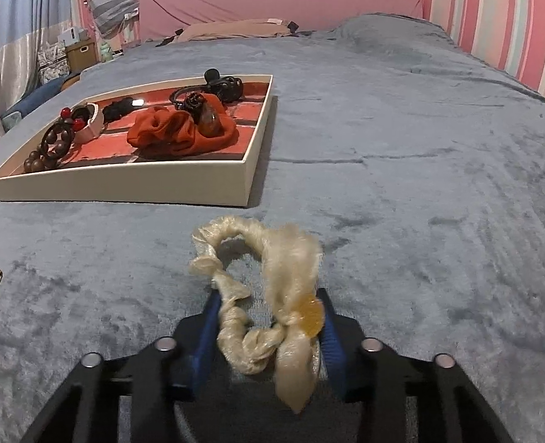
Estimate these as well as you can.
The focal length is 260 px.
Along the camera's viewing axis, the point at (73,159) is 0.225 m out.
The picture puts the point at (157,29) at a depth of 1.288 m.
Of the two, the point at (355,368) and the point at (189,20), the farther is the point at (189,20).
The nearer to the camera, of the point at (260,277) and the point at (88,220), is the point at (260,277).
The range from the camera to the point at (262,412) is 0.083 m.
